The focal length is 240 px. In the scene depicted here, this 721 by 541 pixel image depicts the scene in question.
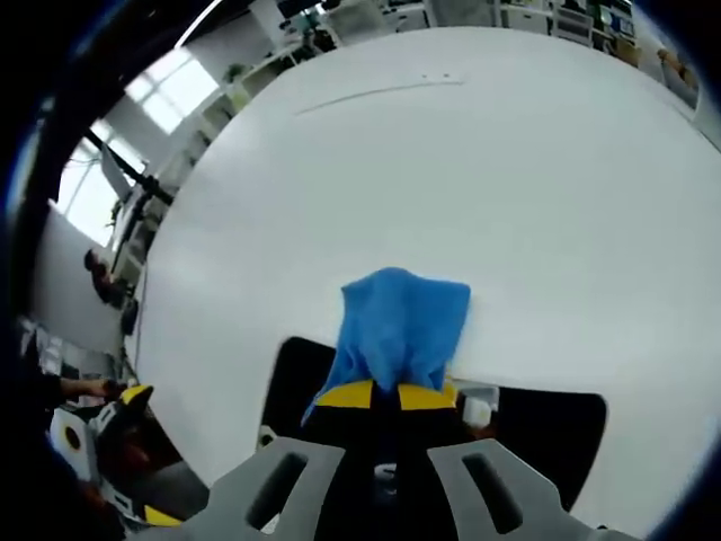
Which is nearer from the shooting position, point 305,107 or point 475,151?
point 475,151

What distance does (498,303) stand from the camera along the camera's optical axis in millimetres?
133

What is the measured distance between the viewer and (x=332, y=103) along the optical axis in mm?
325

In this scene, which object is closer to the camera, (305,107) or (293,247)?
(293,247)

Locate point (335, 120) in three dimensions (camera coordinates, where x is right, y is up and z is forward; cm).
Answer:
(-5.6, 22.6, 29.0)

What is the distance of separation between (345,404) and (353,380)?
0.086 feet

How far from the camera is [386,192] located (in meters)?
0.197

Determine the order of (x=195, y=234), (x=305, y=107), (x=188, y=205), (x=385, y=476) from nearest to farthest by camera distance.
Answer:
(x=385, y=476) < (x=195, y=234) < (x=305, y=107) < (x=188, y=205)

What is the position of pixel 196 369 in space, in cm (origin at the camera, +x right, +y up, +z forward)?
(-20.4, -10.8, 20.3)

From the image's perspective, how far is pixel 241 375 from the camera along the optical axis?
0.582ft

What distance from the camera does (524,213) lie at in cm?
14.7

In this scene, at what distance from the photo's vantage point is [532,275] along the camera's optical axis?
13.1 centimetres

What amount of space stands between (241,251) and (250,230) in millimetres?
28

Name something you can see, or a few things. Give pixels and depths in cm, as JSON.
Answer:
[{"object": "cloth", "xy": [400, 327], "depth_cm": 11.1}, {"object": "white worktop", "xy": [451, 169], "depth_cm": 18.4}]

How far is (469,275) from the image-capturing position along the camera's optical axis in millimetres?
147

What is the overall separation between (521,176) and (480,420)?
0.184 meters

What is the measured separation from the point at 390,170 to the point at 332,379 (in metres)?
0.181

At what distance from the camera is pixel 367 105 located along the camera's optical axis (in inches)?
11.03
